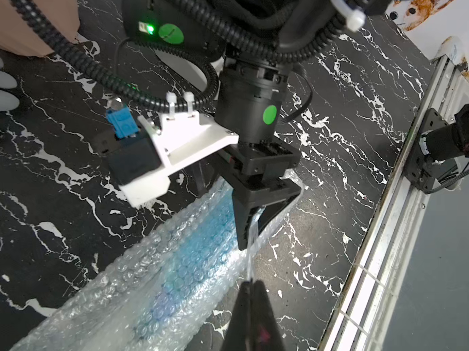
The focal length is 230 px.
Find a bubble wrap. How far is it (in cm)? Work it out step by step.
Location: (130, 321)
Opposite edges: (110, 264), (182, 350)
Size in the image = √((182 - 110)² + (350 - 264)²) = 112 px
Actual size ≈ 11.8 cm
Depth = focal length × actual size / size in the image = 230 × 11.8 / 112 = 24.2 cm
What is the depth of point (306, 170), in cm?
38.0
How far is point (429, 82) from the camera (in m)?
0.56
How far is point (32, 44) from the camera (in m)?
0.26
